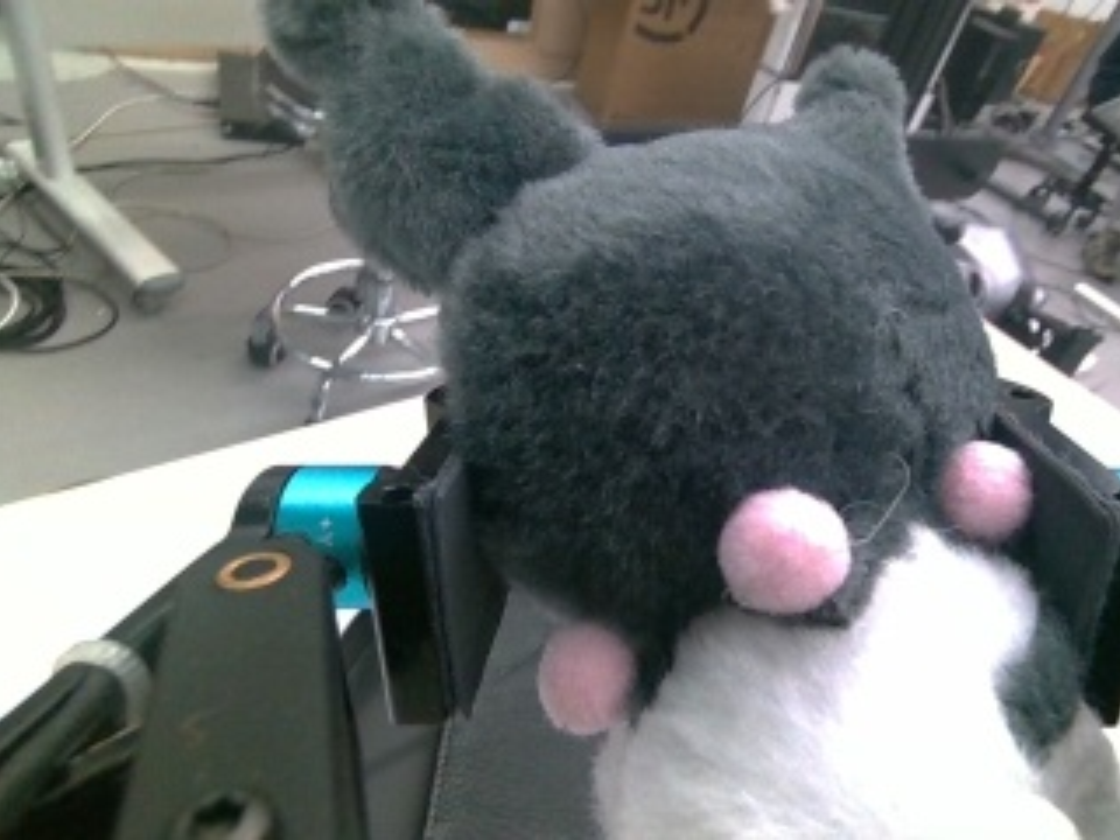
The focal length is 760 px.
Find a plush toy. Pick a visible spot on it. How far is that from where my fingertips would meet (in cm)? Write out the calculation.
Where the fingertips would meet: pixel (726, 470), depth ≈ 11.4 cm
Plush toy: pixel (715, 355), depth ≈ 7.6 cm
Ahead = object depth − fingertip depth = 7.6 − 11.4 = -3.8 cm
Right of the fingertips ≈ -0.4 cm
Down from the fingertips ≈ -1.4 cm
Distance = √(ahead² + right² + down²) = √((-3.8)² + (-0.4)² + (-1.4)²) = 4.1 cm
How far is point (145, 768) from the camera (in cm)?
5.0
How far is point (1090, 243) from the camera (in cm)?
292.6
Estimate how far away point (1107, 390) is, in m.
2.133
